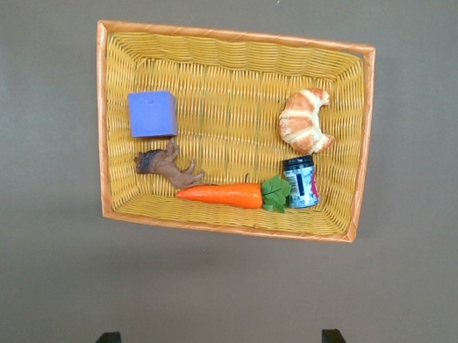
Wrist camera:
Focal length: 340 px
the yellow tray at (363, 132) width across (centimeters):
40
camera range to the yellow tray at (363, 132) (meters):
0.50
